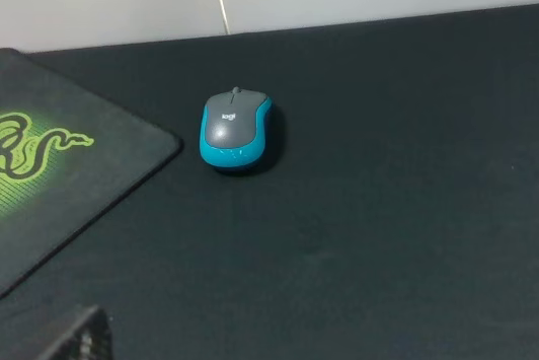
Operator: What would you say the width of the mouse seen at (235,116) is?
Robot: 54 mm
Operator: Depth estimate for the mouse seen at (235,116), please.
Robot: 501 mm
